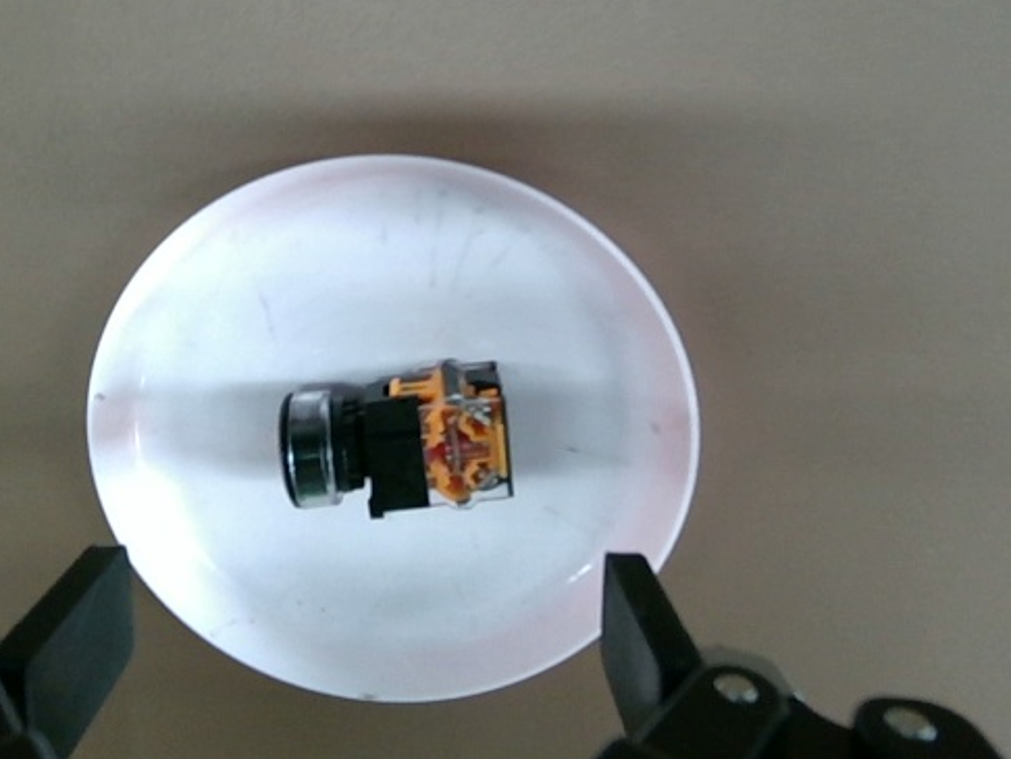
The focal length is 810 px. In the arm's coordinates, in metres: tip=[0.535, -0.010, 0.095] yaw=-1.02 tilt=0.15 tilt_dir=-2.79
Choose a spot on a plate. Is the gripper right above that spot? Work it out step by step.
Plate: pixel (350, 269)
Where the gripper would land: (394, 422)
Error right in the picture ≈ -0.014 m
Error up in the picture ≈ 0.039 m
Picture right, in the arm's axes = (cos(yaw), sin(yaw)) = (cos(-1.02), sin(-1.02)) = (0.523, -0.852)
Picture up, in the arm's axes = (-sin(yaw), cos(yaw)) = (0.852, 0.523)
Move = error right × picture right + error up × picture up = -0.014 × (0.523, -0.852) + 0.039 × (0.852, 0.523) = (0.026, 0.032) m
New position = tip + move = (0.535, -0.010) + (0.026, 0.032) = (0.561, 0.022) m
Distance to move = √(0.026² + 0.032²) = 0.041 m
Lined up (within 0.02 m)? 0.041 ≥ 0.02, so no
